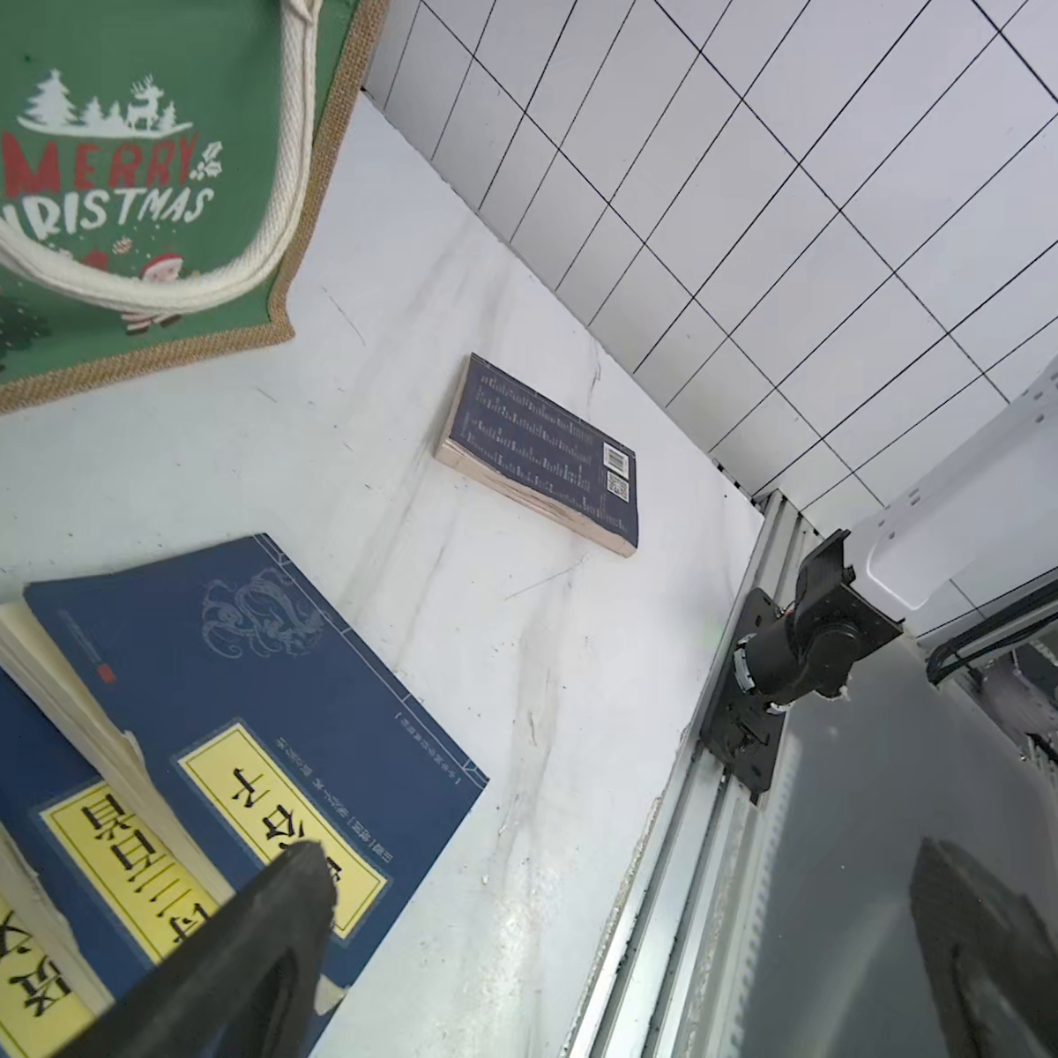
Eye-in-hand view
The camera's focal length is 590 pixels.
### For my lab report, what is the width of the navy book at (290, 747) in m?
0.115 metres

